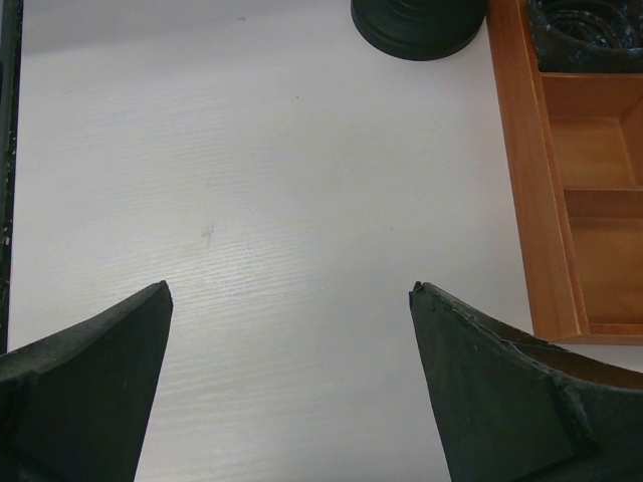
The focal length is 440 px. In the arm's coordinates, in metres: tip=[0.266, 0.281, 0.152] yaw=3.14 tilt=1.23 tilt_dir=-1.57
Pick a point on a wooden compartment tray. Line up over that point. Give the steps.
Wooden compartment tray: at (615, 135)
Going straight down, the gripper lands at: (292, 341)
Error right in the picture: about 0.245 m
Error up in the picture: about 0.151 m
Picture right, in the arm's axes = (cos(yaw), sin(yaw)) = (cos(3.14), sin(3.14)) = (-1.000, 0.002)
Picture up, in the arm's axes = (-sin(yaw), cos(yaw)) = (-0.002, -1.000)
Move = error right * picture right + error up * picture up = 0.245 * (-1.000, 0.002) + 0.151 * (-0.002, -1.000) = (-0.245, -0.151) m
Goal = tip + move = (0.266, 0.281) + (-0.245, -0.151) = (0.021, 0.130) m
Distance to move = sqrt((-0.245)^2 + (-0.151)^2) = 0.288 m
Lined up to begin with (within 0.02 m)? 0.288 >= 0.02, so no
